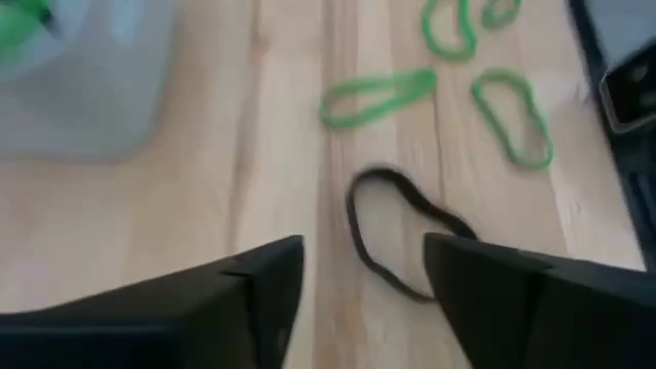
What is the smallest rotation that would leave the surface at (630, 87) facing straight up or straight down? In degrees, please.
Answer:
84°
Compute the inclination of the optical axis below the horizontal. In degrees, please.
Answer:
70°
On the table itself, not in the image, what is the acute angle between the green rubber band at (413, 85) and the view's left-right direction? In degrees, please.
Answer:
25°
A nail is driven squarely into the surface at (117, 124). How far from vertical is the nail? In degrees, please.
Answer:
87°
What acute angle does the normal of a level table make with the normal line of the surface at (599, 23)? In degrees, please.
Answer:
0°
